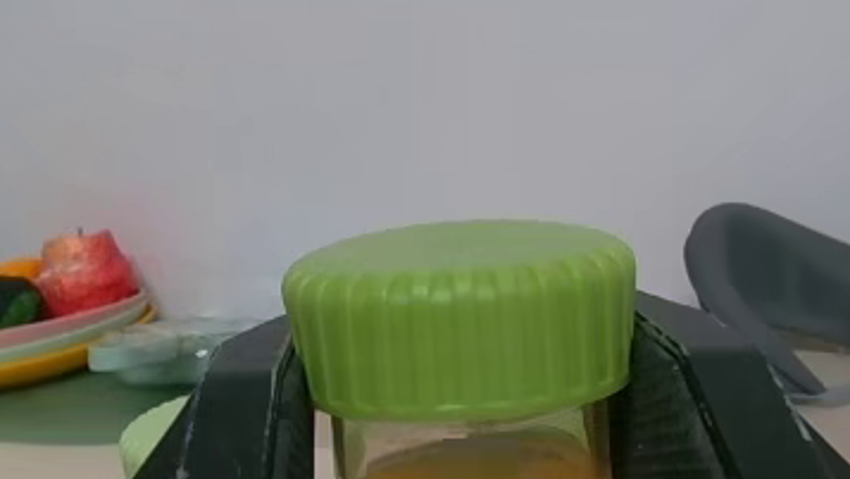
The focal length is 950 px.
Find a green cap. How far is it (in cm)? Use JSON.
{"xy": [444, 320], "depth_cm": 7.5}
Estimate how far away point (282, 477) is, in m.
0.07
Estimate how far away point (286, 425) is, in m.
0.07
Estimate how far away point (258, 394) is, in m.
0.08
